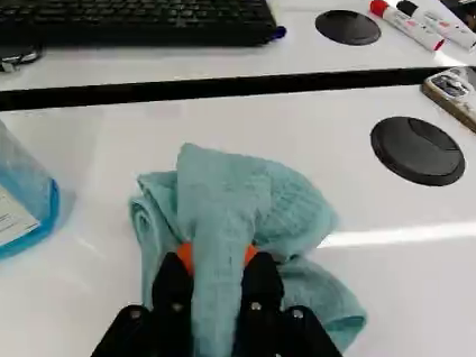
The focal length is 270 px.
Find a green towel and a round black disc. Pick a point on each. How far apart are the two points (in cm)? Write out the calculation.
Green towel: pixel (222, 201), depth ≈ 14.3 cm
Round black disc: pixel (350, 27), depth ≈ 37.1 cm
Gap across the image ≈ 30.5 cm
Depth gap = 37.1 − 14.3 = 22.8 cm
Straight-line distance = √(gap across the image² + depth gap²) = √(30.5² + 22.8²) = 38.1 cm
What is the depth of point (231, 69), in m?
0.32
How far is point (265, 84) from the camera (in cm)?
32.1
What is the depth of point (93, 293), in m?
0.19
